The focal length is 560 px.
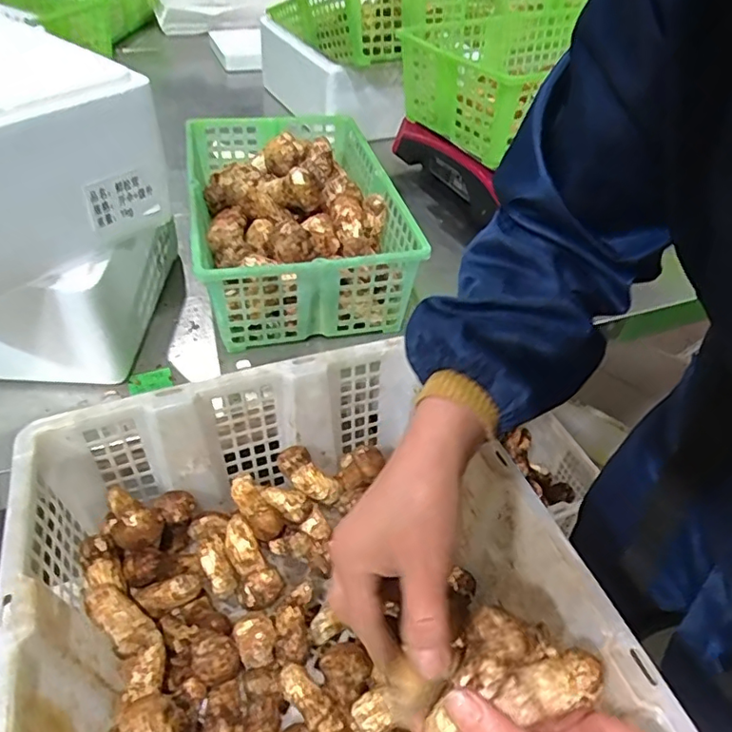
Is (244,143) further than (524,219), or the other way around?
(244,143)

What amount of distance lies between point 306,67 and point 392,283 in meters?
0.802

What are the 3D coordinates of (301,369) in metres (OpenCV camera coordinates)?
(-0.057, 0.003, 0.506)

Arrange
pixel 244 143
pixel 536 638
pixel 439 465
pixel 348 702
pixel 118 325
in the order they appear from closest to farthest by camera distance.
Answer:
pixel 439 465 < pixel 536 638 < pixel 348 702 < pixel 118 325 < pixel 244 143

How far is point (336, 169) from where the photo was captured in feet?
2.250

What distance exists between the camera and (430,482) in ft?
0.997

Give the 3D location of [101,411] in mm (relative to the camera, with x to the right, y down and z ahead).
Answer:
(-215, 37, 458)

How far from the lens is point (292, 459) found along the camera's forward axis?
0.527m

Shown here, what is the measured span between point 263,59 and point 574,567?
1.033m

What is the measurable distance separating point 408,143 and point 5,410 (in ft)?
2.052

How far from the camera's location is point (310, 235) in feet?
1.861

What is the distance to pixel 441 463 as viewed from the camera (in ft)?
1.012

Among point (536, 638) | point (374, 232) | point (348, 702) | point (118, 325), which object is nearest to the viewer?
point (536, 638)

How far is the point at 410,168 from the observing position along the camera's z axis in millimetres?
872

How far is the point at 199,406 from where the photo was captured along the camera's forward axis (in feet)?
1.586

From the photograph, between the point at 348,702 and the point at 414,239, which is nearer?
the point at 348,702

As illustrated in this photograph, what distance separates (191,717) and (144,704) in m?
0.054

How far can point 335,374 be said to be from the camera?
0.519 m

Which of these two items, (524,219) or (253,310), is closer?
(524,219)

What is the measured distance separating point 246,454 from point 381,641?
0.278 m

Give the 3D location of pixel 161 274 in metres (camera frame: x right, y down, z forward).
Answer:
(-0.214, -0.096, 0.590)

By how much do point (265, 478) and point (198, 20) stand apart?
41.19 inches

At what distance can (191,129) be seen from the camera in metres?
0.665
